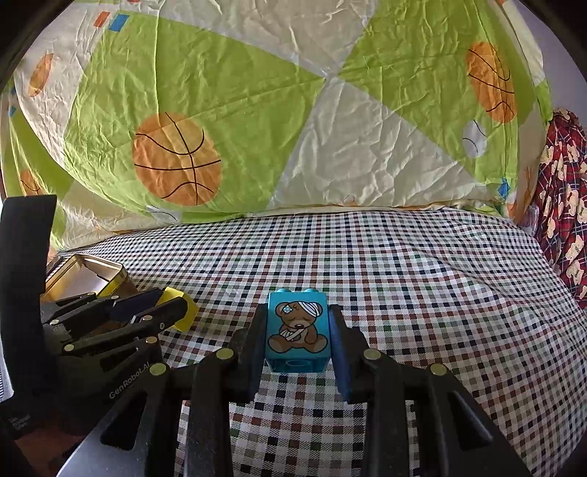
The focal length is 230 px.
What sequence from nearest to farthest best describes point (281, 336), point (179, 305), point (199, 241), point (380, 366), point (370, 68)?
point (380, 366), point (281, 336), point (179, 305), point (370, 68), point (199, 241)

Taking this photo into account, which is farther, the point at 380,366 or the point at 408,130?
the point at 408,130

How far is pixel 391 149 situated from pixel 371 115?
0.057 meters

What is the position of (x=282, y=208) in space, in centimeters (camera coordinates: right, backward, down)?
(-2.1, -34.3, -6.7)

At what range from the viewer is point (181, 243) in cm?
32.6

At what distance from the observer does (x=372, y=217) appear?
0.323 meters

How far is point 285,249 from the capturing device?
11.20 inches

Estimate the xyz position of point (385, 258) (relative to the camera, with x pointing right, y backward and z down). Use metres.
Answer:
(0.104, -0.249, 0.007)

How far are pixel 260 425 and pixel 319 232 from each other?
0.810ft

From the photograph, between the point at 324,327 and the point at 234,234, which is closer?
the point at 324,327

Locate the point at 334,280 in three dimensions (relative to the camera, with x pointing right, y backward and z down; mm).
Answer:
(40, -231, 29)

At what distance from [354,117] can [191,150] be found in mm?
231

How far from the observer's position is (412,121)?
0.251m

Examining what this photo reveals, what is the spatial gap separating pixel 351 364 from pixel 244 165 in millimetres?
288

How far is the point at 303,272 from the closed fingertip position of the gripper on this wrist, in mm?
120

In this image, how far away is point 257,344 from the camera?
86mm

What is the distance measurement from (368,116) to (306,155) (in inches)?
4.07

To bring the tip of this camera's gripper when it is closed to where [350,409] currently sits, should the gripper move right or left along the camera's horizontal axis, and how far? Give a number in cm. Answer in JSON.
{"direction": "right", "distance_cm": 3.5}

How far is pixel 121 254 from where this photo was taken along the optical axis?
329 millimetres

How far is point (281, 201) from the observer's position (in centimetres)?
33.2

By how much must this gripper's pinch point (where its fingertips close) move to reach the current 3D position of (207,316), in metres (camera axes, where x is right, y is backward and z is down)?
(-0.089, -0.075, 0.026)

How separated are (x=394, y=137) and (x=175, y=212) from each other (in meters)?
0.366

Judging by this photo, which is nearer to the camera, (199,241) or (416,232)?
(416,232)

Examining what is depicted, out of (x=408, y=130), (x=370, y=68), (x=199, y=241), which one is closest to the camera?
(x=370, y=68)

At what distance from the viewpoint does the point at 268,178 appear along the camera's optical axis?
30.6 cm

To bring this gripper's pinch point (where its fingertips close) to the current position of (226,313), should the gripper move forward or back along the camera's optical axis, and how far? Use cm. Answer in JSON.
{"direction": "forward", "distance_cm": 7.7}

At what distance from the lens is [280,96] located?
0.789ft
